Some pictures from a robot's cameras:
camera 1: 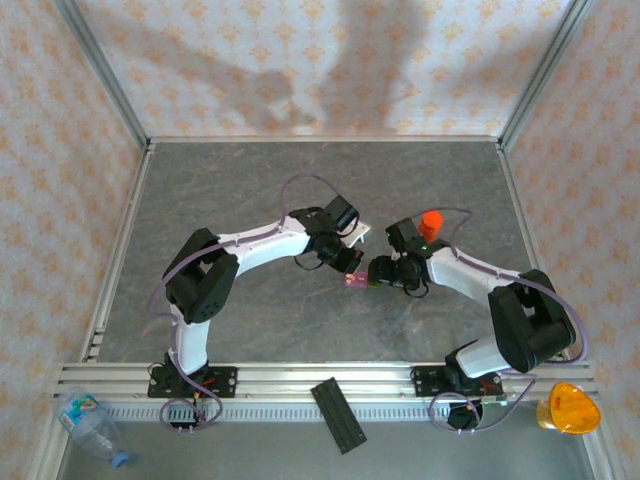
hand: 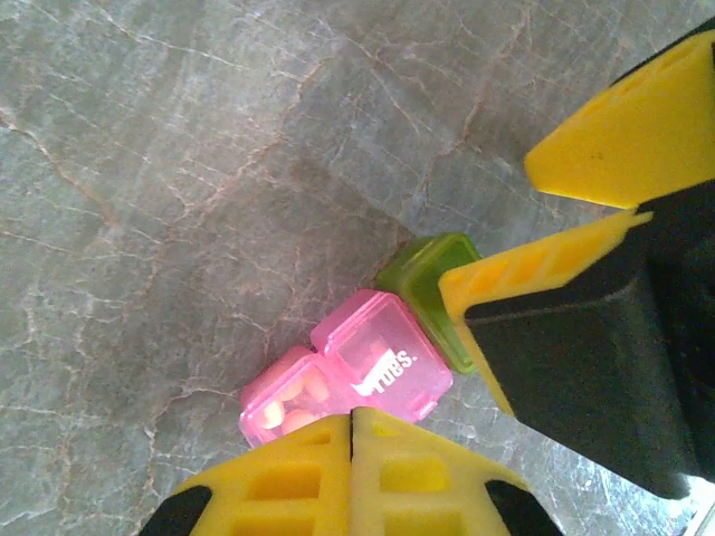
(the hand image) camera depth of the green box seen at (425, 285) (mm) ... 131
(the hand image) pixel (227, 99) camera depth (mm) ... 130
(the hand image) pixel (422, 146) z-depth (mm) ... 155
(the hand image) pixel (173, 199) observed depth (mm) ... 127
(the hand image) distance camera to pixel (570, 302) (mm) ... 72
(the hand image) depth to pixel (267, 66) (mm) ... 134
